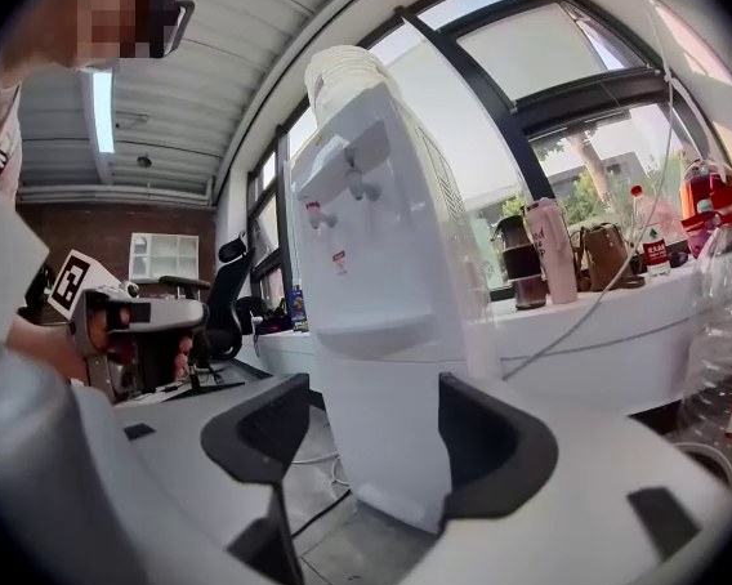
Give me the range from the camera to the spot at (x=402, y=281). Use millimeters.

Roughly 259 mm from the viewpoint.

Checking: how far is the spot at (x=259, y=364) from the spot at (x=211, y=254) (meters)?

Roughly 2.314 m in a straight line.

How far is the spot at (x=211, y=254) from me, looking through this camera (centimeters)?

Around 263.9 cm.

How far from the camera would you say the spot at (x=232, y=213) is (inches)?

Close to 81.2 in.

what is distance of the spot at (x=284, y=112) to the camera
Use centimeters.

The camera is 149.4 cm from the spot at (x=284, y=112).

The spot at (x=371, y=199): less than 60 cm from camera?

Yes

